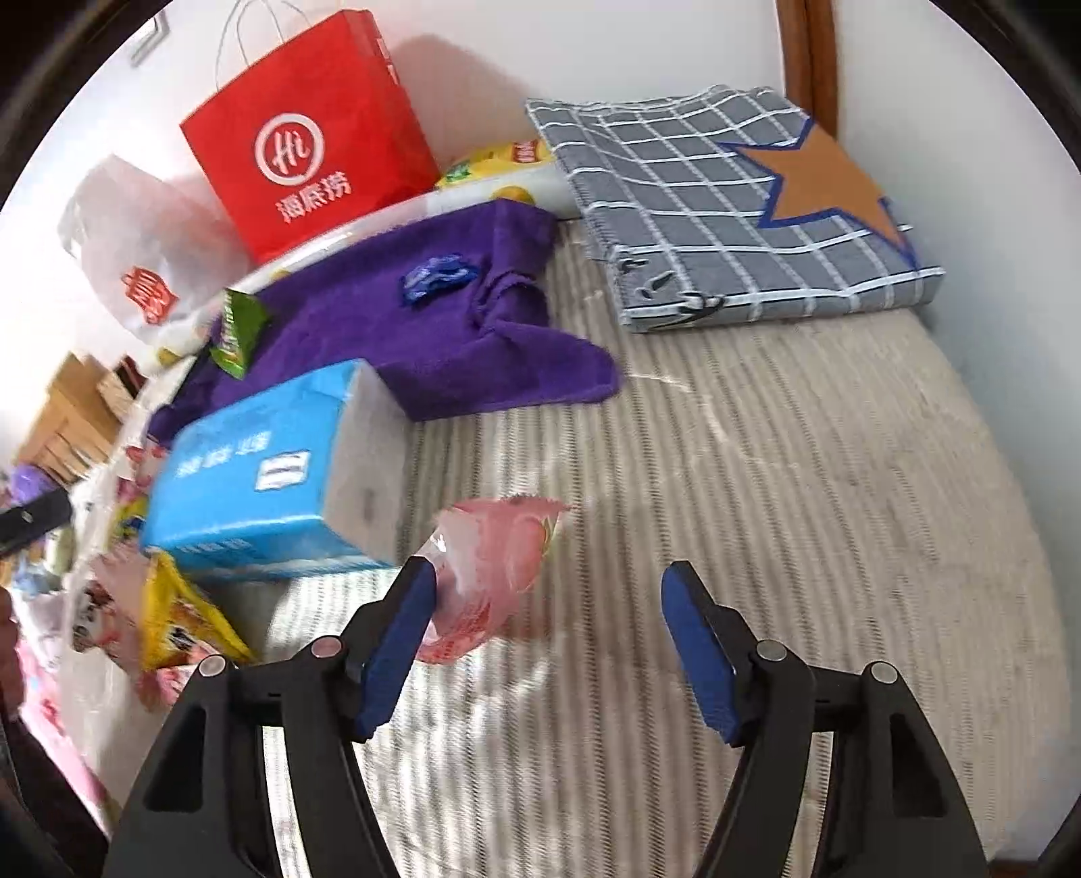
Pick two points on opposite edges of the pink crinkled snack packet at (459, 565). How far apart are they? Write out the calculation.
Physical size ≈ 3.4 cm
Edges: (422, 546), (519, 595)
Size in pixels = sqrt((519 - 422)^2 + (595 - 546)^2) = 109 px
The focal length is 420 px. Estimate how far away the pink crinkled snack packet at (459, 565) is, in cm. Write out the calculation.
Depth = focal length * physical size / size in pixels = 420 * 3.4 / 109 = 13.1 cm
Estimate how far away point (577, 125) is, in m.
0.262
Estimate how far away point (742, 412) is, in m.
0.185
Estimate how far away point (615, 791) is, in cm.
10.9
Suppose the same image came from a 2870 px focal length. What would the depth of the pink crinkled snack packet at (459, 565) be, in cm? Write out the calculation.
Depth = focal length * physical size / size in pixels = 2870 * 3.4 / 109 = 89.5 cm
